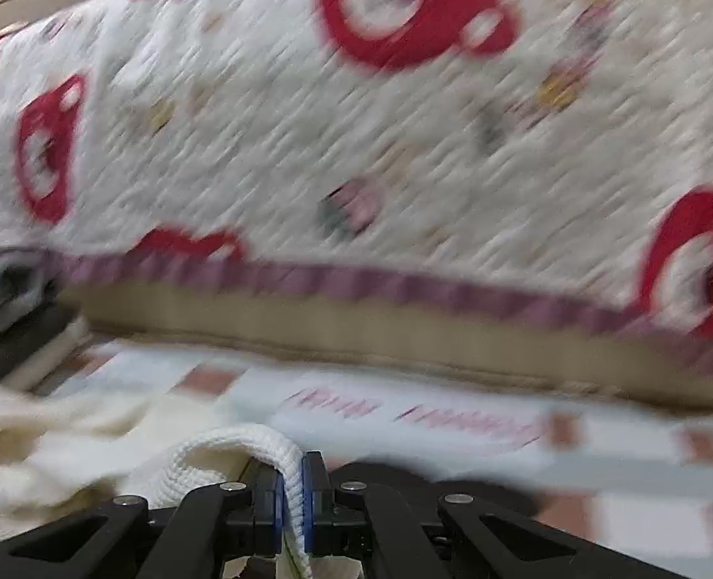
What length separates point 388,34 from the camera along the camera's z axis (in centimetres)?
49.8

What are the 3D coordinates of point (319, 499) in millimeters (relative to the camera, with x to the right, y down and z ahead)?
(-7, 45, 97)

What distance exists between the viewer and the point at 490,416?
49.8cm

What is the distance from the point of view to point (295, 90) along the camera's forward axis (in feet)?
1.774

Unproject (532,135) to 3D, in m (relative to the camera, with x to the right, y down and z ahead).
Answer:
(0.196, -0.172, 0.491)

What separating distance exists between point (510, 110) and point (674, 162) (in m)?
0.200

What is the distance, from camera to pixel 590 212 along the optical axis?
500 mm

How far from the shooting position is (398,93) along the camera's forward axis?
1.689ft

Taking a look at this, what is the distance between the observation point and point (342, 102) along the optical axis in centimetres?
53.3

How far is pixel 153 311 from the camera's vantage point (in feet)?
2.258

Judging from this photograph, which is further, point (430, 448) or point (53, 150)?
point (53, 150)

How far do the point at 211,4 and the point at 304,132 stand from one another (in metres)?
0.231

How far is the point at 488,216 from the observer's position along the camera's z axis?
1.750 feet

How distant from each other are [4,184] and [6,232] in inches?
3.60

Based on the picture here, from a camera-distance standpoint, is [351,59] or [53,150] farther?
[53,150]

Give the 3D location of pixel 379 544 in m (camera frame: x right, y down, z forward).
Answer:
(0.005, 0.041, 0.070)

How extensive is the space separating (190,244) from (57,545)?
0.606 metres

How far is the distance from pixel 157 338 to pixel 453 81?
533 mm

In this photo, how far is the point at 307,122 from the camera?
0.550 metres

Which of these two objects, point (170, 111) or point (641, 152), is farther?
point (170, 111)

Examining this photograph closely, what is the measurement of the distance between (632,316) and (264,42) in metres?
0.544
